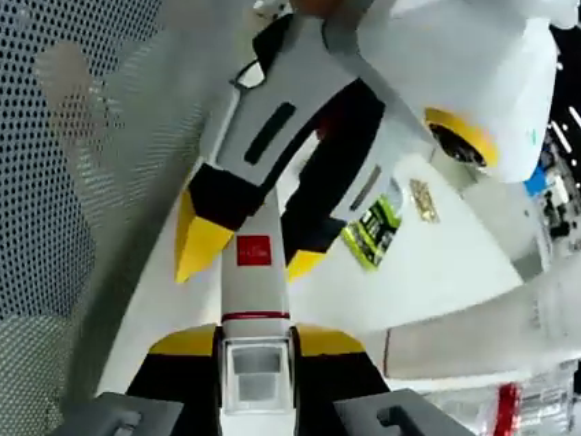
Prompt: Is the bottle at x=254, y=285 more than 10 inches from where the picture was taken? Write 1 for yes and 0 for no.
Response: 0

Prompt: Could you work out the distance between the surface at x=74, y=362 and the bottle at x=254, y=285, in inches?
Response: approx. 4.4 inches

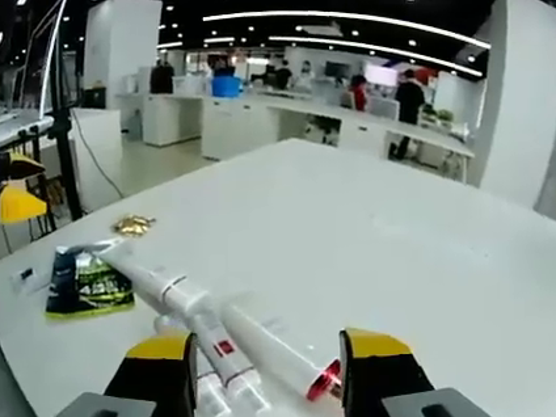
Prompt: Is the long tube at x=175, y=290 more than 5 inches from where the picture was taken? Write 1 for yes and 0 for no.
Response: 1

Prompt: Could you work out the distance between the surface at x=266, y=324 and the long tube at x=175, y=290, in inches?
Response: approx. 4.3 inches

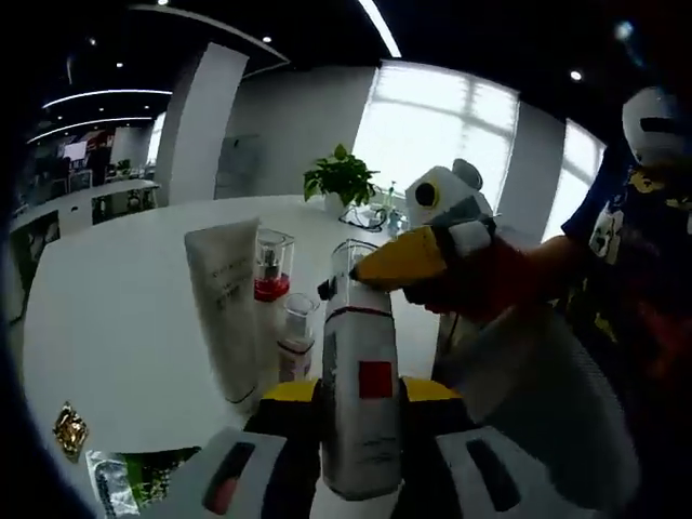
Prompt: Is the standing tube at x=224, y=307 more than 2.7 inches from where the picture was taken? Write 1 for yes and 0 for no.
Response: 1

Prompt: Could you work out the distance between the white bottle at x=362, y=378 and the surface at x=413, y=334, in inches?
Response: approx. 12.6 inches

